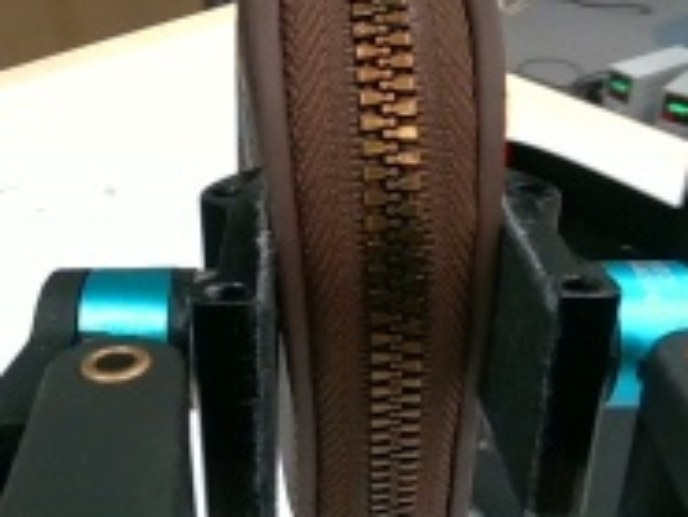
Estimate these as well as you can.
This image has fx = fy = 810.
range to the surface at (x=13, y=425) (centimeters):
7
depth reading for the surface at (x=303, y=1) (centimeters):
9
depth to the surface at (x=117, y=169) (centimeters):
45
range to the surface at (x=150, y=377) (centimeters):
7
